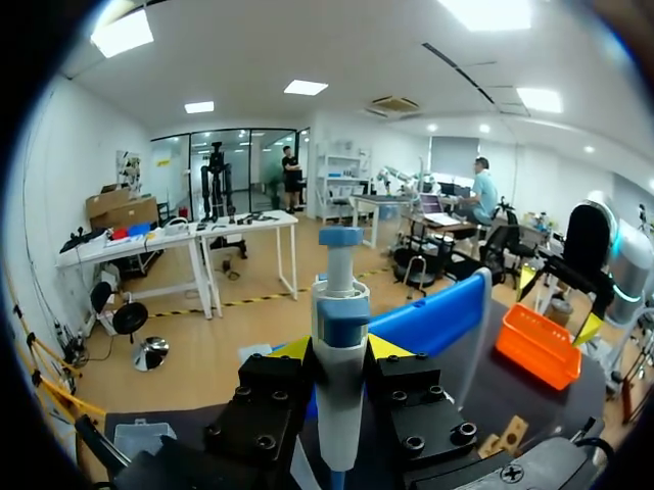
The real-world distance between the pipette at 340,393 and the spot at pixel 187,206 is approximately 587 cm.
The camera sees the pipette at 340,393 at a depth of 9 cm.
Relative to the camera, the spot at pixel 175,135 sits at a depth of 356 cm.
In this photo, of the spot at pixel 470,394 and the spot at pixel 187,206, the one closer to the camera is the spot at pixel 470,394.
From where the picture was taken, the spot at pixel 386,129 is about 480 cm away.
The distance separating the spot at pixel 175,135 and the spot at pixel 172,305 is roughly 458 cm.
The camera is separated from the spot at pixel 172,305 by 162 cm.
